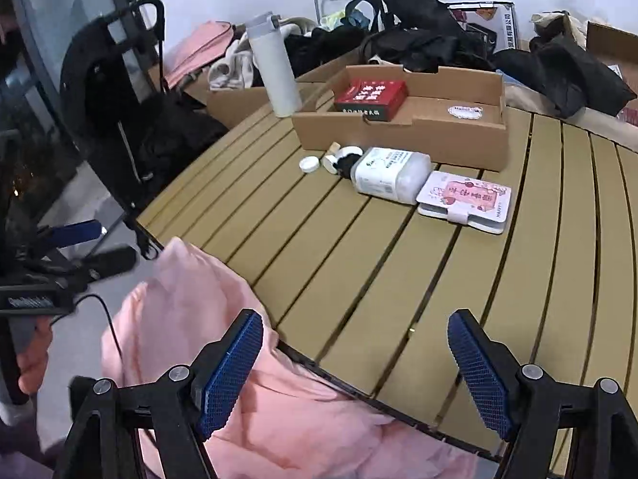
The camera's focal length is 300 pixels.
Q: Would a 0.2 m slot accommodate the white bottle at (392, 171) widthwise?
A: yes
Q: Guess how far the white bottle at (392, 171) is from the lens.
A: 32.8 cm
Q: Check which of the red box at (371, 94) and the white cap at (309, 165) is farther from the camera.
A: the red box
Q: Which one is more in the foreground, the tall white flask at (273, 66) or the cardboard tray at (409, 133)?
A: the cardboard tray
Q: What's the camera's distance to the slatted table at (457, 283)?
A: 27.4 cm
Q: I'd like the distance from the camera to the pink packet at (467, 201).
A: 31.1 cm
